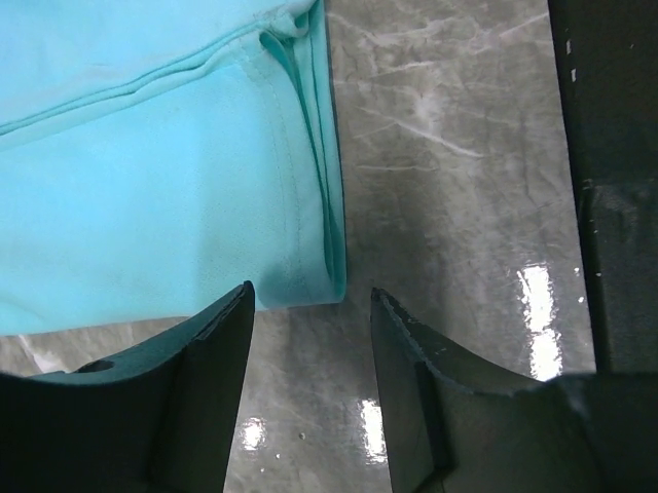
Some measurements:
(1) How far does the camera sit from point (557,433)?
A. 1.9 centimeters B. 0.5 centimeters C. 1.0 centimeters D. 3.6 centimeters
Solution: D
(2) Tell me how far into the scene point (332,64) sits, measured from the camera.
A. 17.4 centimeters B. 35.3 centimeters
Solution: A
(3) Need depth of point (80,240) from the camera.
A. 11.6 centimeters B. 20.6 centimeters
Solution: B
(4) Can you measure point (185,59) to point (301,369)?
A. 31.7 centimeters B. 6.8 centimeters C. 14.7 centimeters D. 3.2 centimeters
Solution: C
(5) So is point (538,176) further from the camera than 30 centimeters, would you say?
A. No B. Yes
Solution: A
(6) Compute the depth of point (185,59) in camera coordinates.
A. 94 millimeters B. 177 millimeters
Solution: B
